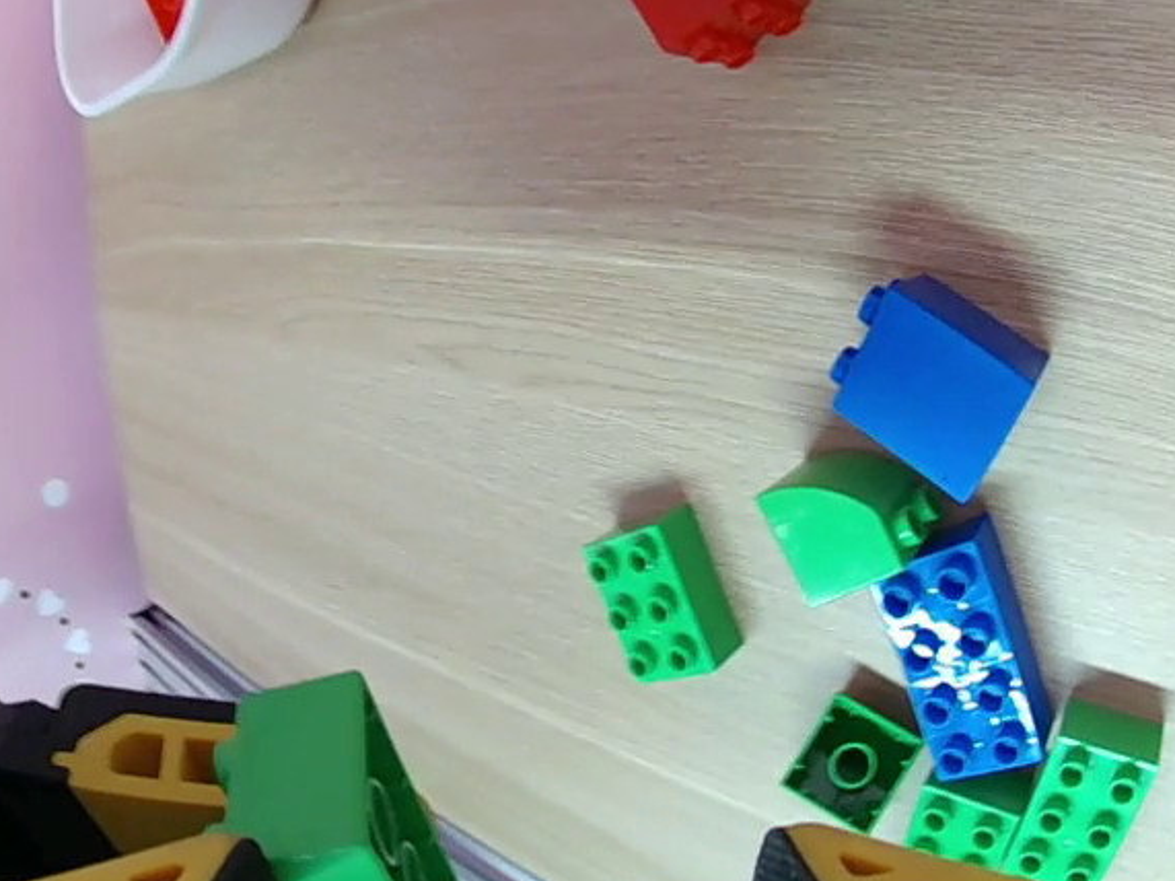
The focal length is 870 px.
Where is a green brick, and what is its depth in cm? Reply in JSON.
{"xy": [1097, 774], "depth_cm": 16.3}
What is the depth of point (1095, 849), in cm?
16.4
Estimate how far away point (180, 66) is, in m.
0.288
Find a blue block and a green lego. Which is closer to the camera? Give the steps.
Blue block: pixel (937, 379), depth ~ 16.5 cm
Green lego: pixel (657, 579), depth ~ 25.0 cm
Depths: 16.5 < 25.0
Closer: blue block
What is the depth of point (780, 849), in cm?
8.4
